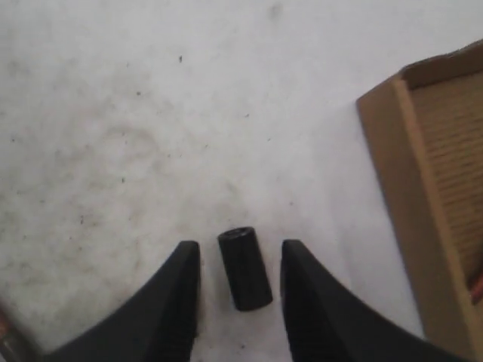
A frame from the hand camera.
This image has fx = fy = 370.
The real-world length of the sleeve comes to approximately 35 millimeters.
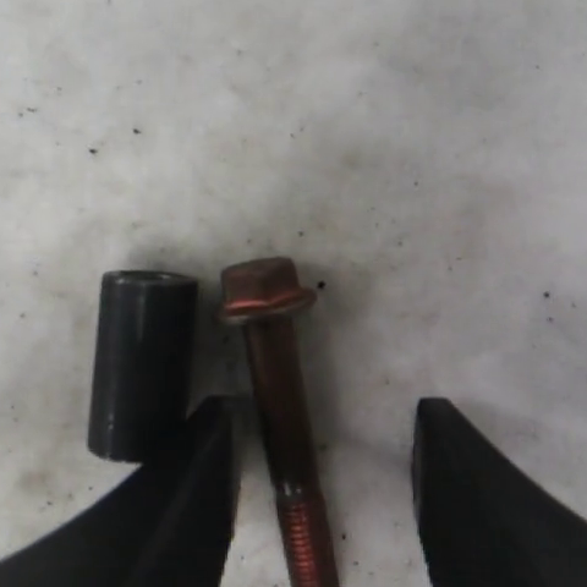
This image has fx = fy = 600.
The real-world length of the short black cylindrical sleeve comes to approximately 34 millimeters.
